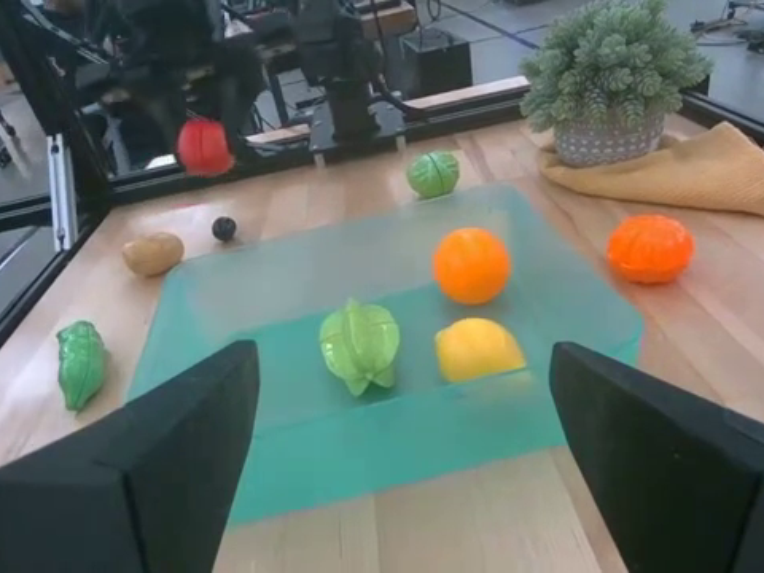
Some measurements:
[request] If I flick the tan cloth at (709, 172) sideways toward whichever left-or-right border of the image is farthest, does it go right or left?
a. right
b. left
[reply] b
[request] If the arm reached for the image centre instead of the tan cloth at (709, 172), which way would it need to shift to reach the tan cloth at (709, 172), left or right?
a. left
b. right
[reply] b
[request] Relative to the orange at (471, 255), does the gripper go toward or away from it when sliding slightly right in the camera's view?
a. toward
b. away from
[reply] a
